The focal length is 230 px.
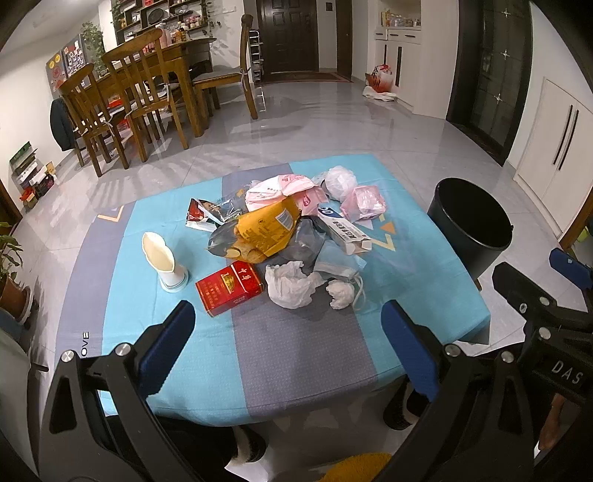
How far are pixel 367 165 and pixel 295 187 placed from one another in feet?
1.177

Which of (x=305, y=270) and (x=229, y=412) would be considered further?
(x=305, y=270)

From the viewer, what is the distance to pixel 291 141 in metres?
1.321

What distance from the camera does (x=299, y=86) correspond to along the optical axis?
2461mm

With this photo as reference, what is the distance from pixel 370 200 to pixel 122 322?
0.463m

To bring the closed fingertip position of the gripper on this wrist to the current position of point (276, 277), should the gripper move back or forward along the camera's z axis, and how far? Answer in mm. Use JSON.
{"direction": "forward", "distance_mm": 165}

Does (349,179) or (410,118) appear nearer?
(349,179)

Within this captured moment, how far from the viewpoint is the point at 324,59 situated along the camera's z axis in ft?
10.684

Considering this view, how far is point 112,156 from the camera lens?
158.3cm

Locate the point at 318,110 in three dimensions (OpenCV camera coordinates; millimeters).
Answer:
(260, -1107, 1730)

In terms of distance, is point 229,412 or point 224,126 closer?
point 229,412

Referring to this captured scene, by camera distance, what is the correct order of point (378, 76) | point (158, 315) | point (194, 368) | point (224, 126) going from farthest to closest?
point (378, 76)
point (224, 126)
point (158, 315)
point (194, 368)

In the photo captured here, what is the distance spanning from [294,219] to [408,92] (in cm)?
239.9

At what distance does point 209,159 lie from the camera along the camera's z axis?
4.076 ft

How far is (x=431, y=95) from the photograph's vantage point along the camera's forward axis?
1.593 metres

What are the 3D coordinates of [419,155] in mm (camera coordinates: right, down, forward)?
(830, -526, 1195)

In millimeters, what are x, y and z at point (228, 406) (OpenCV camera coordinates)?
(-71, 201, 213)

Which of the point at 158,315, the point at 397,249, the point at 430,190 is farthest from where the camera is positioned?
the point at 430,190

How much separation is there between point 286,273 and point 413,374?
0.783ft

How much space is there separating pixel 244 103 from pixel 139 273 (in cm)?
220.8

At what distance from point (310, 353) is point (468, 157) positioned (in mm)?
1814

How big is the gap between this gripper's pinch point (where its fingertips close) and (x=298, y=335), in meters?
0.170

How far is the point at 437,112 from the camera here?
1.725 meters

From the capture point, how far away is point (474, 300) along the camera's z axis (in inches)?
10.63

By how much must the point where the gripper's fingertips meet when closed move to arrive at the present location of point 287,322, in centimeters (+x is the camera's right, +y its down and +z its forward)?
(0.0, 7.5, 15.8)

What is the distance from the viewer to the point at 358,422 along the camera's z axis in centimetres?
45.0

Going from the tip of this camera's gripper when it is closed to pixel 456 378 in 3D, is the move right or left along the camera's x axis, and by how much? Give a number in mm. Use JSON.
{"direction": "right", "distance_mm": 57}
